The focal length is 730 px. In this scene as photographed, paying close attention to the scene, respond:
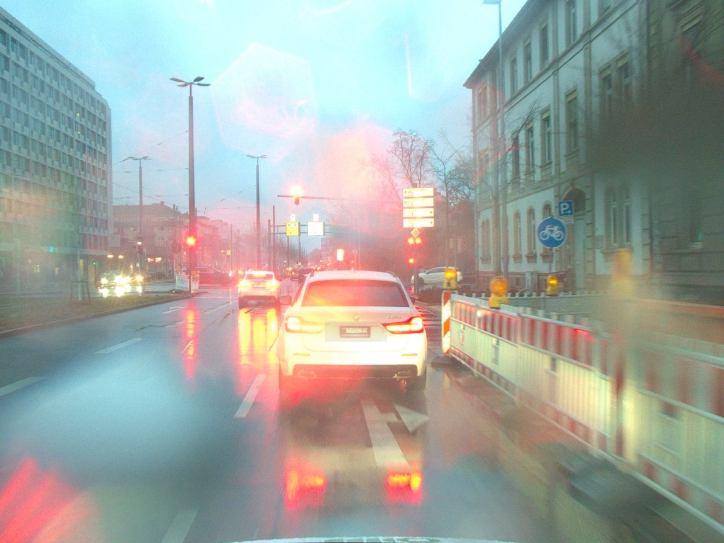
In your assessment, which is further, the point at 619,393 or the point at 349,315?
the point at 349,315

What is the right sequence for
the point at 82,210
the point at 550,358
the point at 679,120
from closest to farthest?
the point at 550,358 < the point at 679,120 < the point at 82,210

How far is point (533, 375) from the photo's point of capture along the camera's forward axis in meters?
7.52

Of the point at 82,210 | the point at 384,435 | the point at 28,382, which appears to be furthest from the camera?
the point at 82,210

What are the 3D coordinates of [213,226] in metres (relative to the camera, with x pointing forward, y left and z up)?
(73.92, 15.12, 4.34)

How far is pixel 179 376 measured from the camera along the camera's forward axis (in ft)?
33.9

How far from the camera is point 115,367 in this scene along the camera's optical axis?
11.2 meters

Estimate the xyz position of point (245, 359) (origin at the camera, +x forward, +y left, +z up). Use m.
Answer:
(7.77, 1.25, -0.89)

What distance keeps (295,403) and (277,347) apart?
0.61 meters

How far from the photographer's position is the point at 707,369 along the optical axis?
427cm

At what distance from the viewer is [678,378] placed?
456 cm

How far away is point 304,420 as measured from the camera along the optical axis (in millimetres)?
7860

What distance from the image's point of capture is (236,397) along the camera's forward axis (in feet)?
26.8

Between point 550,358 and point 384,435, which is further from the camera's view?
point 384,435

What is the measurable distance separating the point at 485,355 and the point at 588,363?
14.1ft

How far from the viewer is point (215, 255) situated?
229 ft

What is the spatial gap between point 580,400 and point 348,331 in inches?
117

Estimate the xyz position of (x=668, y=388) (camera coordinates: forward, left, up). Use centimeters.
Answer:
(460, -191, -69)

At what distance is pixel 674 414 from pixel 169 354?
31.8 ft

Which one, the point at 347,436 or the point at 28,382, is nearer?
the point at 347,436

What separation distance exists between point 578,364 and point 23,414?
18.2 feet

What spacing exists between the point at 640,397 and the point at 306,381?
3.85 metres

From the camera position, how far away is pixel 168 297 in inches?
1466
